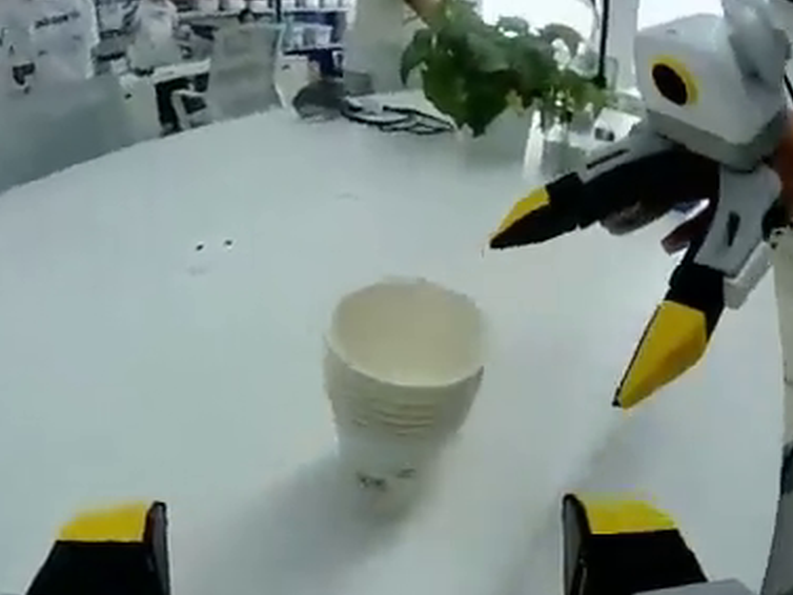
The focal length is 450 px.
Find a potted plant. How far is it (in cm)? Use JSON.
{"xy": [497, 76], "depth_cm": 67.5}
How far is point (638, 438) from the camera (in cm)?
27.7
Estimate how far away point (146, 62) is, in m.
3.137
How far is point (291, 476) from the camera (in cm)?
25.9
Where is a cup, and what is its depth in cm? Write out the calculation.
Location: (402, 362)
Opposite edges: (327, 391), (474, 398)
Apparent size = sqrt((474 - 327)^2 + (398 - 391)^2) = 147 px
Real size: about 6.3 cm
Depth = focal length * real size / apparent size = 450 * 6.3 / 147 = 19.3 cm
